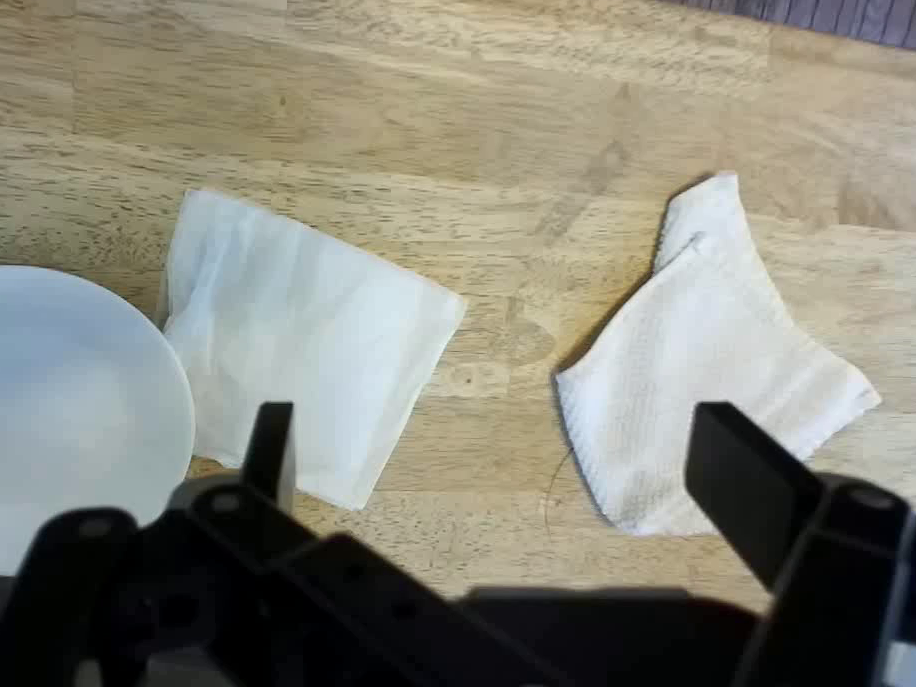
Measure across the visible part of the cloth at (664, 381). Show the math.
Actual size ≈ 16.5 cm
Edges: (572, 442), (783, 305)
Size in pixels = √((783 - 572)² + (442 - 305)²) = 252 px
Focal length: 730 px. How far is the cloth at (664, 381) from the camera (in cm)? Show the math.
Depth = focal length · actual size / size in pixels = 730 · 16.5 / 252 = 47.8 cm
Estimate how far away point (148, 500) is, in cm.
40.9
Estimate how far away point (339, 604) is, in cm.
8.5
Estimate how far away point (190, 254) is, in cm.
38.9
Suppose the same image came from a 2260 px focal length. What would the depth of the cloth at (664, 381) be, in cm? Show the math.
Depth = focal length · actual size / size in pixels = 2260 · 16.5 / 252 = 148.0 cm
